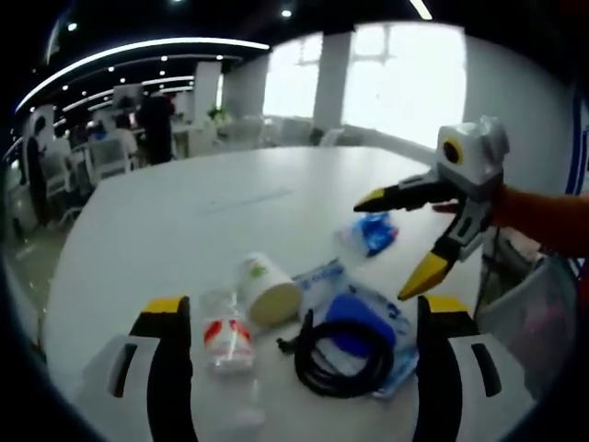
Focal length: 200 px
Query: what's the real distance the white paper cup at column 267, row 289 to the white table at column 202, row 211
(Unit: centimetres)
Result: 33.4 cm.
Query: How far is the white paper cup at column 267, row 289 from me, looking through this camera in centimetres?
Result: 19.4 cm.
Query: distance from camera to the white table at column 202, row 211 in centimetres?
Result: 43.9 cm.
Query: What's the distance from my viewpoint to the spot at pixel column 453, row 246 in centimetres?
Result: 13.2 cm.
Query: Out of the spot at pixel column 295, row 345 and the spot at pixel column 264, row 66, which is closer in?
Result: The spot at pixel column 295, row 345.
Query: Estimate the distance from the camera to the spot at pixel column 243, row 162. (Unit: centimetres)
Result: 83.3 cm.
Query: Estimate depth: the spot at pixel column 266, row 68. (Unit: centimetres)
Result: 363.0 cm.
